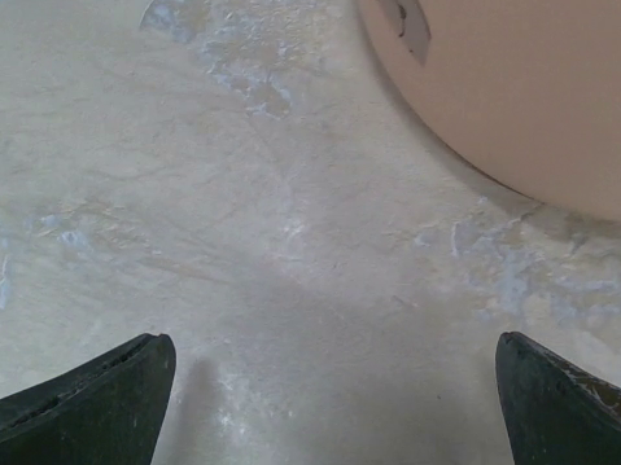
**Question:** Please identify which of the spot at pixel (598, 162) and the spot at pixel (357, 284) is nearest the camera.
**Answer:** spot at pixel (598, 162)

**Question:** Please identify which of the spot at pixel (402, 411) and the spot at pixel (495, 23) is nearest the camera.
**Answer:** spot at pixel (495, 23)

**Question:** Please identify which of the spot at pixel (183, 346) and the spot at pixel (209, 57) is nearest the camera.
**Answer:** spot at pixel (183, 346)

